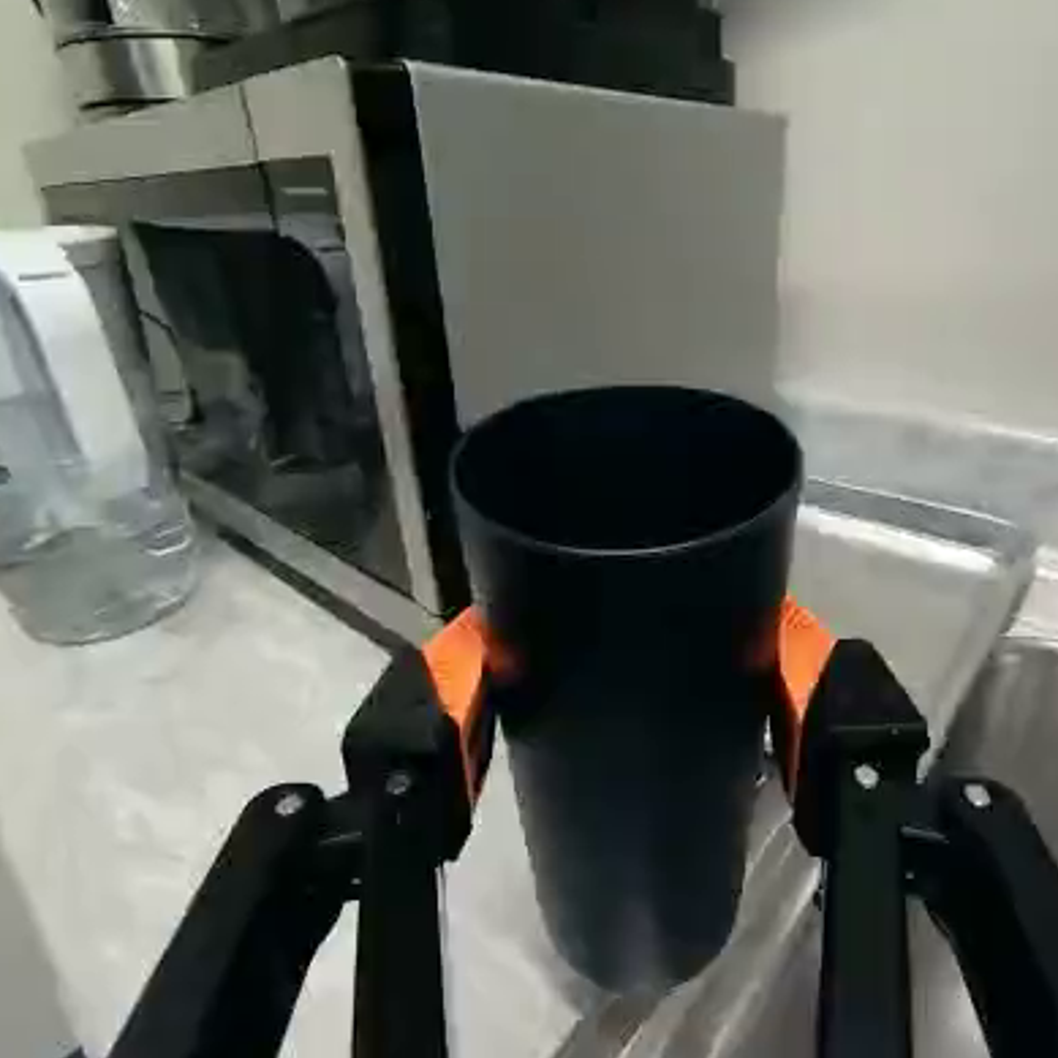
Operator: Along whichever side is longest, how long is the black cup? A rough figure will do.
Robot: 7 in
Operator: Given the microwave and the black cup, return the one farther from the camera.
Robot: the microwave
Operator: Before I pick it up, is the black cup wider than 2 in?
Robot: yes
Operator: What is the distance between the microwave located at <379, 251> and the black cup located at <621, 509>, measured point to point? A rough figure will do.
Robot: 7 in
